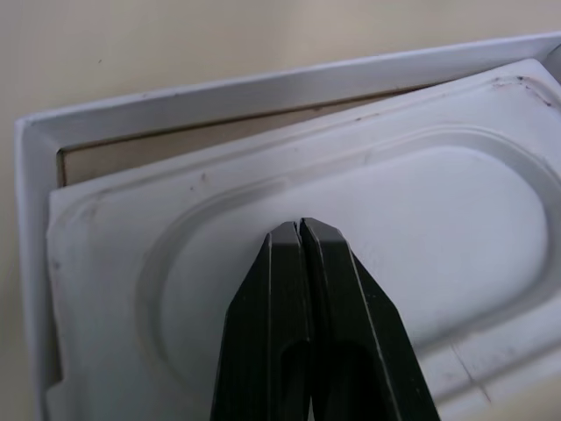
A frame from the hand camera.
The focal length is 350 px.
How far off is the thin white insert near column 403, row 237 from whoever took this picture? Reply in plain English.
Seen from the camera, the thin white insert near column 403, row 237 lies at a depth of 4.1in.
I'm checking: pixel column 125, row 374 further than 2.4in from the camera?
yes
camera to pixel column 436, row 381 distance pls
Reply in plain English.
From the viewpoint of this photo, pixel column 436, row 381 is 3.4in away.
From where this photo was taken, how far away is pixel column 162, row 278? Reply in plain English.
The distance between the lens and pixel column 162, row 278 is 3.6in.
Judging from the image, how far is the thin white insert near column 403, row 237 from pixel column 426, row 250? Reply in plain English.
Taking depth into account, the thin white insert near column 403, row 237 and pixel column 426, row 250 are 0.3in apart.
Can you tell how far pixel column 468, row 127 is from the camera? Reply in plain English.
Pixel column 468, row 127 has a depth from the camera of 4.6in.
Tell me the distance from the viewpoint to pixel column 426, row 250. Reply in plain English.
Pixel column 426, row 250 has a depth from the camera of 4.1in.
